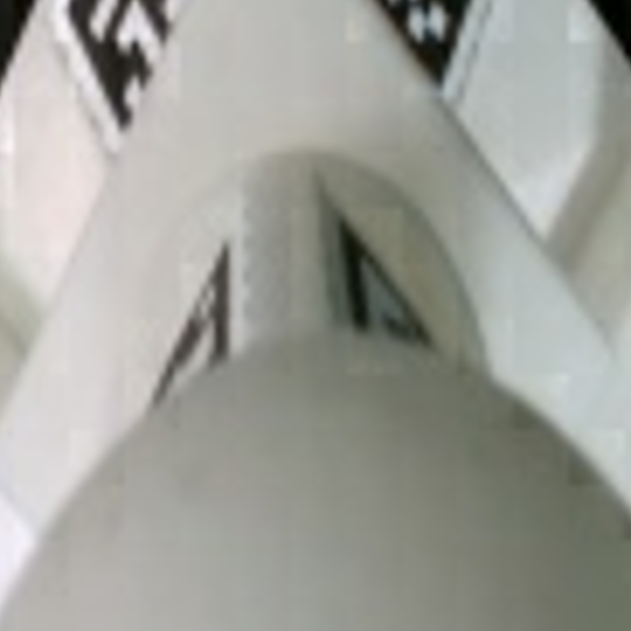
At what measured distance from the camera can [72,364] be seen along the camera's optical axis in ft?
0.43

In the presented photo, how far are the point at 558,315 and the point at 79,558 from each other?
75 millimetres

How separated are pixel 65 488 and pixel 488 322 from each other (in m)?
0.05

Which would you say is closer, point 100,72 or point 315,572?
point 315,572

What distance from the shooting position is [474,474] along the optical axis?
73 millimetres

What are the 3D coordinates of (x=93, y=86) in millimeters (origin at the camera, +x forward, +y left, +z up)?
(171, 35, 20)

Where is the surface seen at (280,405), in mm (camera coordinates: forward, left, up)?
(75, 2, -3)

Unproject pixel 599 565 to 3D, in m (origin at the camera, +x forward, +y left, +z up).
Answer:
(0.072, -0.018, -0.009)

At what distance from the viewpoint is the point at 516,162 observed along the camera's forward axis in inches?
6.75

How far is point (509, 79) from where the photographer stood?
0.17 meters

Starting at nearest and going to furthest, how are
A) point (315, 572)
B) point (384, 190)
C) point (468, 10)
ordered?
point (315, 572), point (384, 190), point (468, 10)

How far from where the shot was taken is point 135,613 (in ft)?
0.22

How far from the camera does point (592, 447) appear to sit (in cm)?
17.1

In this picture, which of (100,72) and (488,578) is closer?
(488,578)

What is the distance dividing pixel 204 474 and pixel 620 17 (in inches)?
5.30

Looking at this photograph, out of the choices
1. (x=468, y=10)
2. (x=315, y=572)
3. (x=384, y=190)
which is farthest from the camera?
(x=468, y=10)

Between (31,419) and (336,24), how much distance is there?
0.05 metres

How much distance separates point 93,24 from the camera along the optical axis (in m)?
0.17

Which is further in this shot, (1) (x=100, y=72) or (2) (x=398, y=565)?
(1) (x=100, y=72)

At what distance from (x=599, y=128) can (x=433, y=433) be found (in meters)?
0.11

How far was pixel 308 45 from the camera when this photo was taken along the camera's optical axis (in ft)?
0.41

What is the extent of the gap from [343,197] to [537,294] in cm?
2.8

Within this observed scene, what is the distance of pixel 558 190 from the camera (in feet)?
0.58
